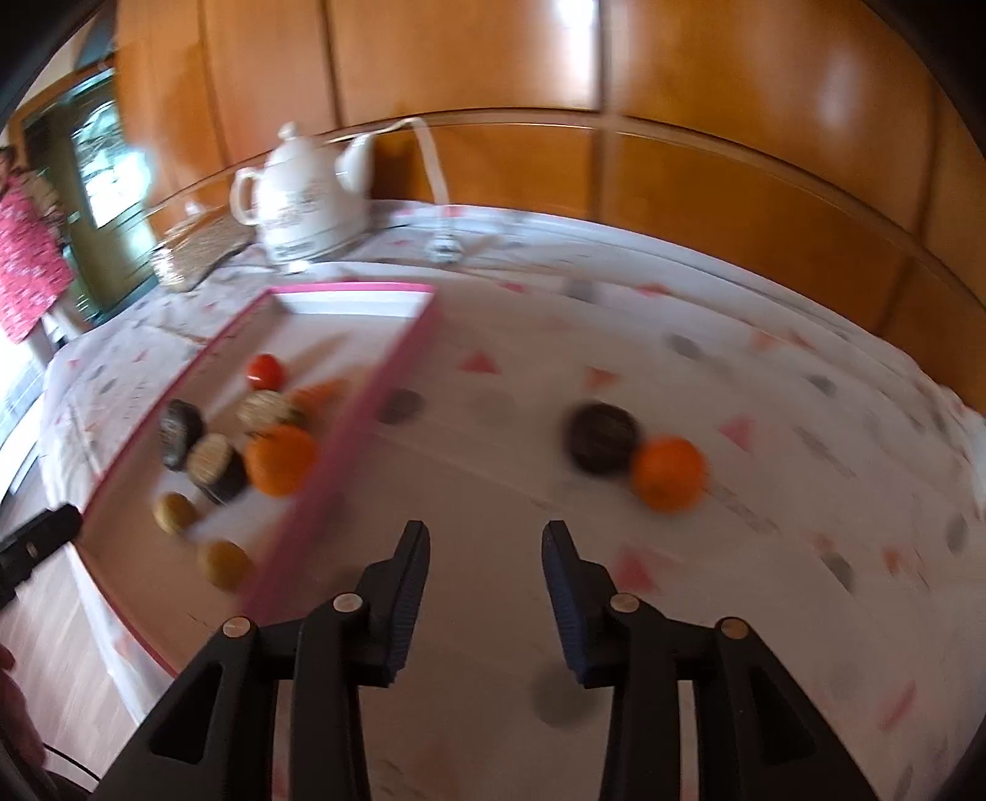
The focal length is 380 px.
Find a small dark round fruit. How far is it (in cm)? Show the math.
Pixel: (601, 432)
Endpoints: (566, 425), (633, 452)
Size in pixels = √((633 - 566)² + (452 - 425)²) = 72 px
True size ≈ 3.8 cm
Distance = focal length × true size / size in pixels = 380 × 3.8 / 72 = 20.1 cm
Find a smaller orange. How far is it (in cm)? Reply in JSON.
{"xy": [669, 471], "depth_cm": 16.4}
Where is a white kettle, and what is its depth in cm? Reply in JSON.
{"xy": [306, 207], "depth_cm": 34.6}
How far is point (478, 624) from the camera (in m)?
0.15
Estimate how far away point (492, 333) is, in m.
0.28
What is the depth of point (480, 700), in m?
0.12
